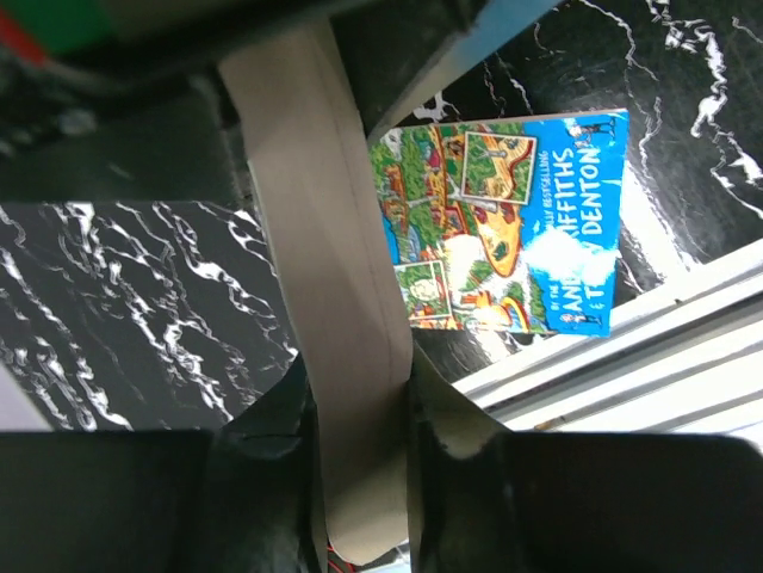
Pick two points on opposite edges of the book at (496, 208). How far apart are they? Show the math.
Actual size ≈ 12.6 cm
Opposite edges: (491, 329), (500, 120)
Size in the image = √((500 − 491)² + (329 − 120)²) = 209 px
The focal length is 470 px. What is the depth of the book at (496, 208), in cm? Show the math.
Depth = focal length × actual size / size in the image = 470 × 12.6 / 209 = 28.3 cm
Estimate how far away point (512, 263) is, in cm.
28.0
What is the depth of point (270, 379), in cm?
39.8
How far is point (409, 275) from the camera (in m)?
0.304
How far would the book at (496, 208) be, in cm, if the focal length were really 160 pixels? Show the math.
Depth = focal length × actual size / size in the image = 160 × 12.6 / 209 = 9.6 cm
